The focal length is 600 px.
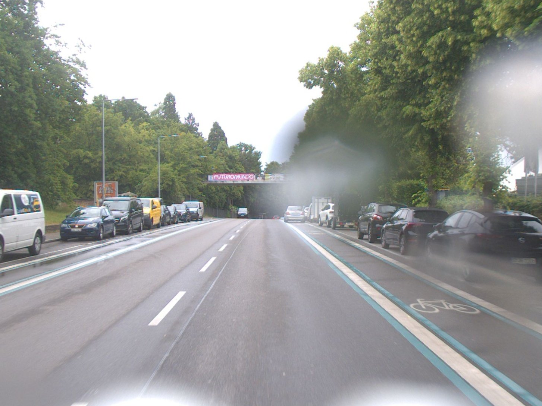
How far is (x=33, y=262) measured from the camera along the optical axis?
16.5 m

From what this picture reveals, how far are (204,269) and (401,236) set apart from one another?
778cm

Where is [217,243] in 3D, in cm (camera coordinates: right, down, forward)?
(-203, 145, 2286)

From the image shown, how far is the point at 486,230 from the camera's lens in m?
12.3

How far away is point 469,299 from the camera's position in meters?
9.76

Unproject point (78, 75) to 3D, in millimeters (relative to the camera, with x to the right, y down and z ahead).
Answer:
(-14422, -9096, 45195)

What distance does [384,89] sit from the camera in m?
28.6

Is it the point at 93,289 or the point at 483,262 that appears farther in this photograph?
the point at 483,262

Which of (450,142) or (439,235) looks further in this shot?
(450,142)

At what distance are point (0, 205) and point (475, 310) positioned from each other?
13.1 m

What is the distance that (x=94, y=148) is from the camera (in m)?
79.9

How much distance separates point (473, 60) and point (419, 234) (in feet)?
17.8

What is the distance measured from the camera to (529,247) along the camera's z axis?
11983 millimetres

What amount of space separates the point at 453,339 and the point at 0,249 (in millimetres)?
13312

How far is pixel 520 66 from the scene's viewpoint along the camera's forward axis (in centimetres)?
1914

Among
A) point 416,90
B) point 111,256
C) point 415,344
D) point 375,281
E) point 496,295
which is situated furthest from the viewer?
point 416,90

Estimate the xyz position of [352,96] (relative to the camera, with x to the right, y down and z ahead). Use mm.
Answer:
(4724, -5885, 34843)

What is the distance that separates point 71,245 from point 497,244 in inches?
658

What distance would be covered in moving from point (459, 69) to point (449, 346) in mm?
14422

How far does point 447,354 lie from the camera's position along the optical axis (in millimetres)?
6167

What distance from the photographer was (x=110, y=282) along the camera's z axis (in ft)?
38.7

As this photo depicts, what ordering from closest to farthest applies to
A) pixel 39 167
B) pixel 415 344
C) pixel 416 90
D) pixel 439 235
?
pixel 415 344 < pixel 439 235 < pixel 416 90 < pixel 39 167

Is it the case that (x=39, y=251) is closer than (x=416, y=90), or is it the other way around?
(x=39, y=251)
